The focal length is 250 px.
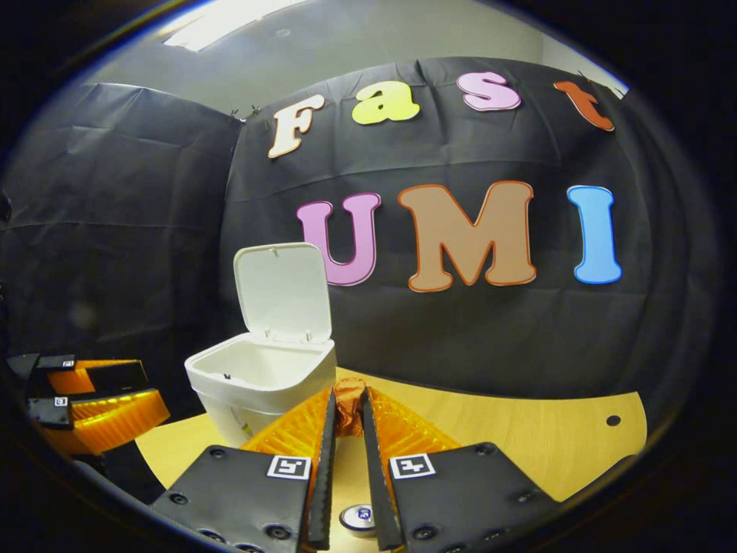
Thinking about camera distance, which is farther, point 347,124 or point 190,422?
point 347,124

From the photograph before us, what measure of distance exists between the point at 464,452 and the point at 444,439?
0.057 feet

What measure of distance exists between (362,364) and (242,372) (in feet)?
1.586

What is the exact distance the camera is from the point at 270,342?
0.443 m

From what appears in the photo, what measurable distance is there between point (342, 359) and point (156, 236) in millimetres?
933

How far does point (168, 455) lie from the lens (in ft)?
0.880

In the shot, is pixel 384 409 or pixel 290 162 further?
pixel 290 162

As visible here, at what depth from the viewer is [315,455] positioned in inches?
2.64

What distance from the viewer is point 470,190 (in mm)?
629

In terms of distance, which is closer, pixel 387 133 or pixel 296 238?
pixel 387 133

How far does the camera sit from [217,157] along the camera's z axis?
992 millimetres

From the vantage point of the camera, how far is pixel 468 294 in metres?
0.656

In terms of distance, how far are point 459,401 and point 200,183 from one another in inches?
55.70

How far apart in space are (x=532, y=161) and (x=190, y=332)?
4.774 ft

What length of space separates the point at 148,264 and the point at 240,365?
761 mm

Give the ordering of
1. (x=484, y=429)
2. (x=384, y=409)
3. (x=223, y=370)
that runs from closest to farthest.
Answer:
(x=384, y=409)
(x=223, y=370)
(x=484, y=429)

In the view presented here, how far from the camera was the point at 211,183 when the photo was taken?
0.992 metres

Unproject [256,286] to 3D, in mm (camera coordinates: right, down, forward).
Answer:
(-208, 18, 441)

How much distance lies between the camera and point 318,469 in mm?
58

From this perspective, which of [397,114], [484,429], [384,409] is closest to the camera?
[384,409]

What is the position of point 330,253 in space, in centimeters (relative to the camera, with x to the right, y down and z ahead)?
(-12.3, -9.0, 82.5)

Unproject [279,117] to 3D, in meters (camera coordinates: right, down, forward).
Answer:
(-0.383, -0.867, 0.917)

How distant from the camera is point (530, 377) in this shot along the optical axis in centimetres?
57.0
